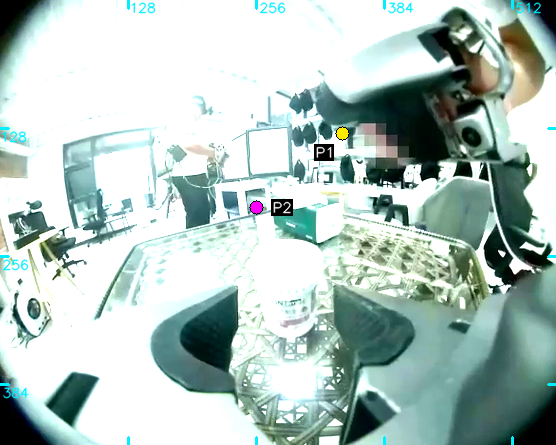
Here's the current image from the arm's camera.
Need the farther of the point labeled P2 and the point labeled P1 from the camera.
the point labeled P2
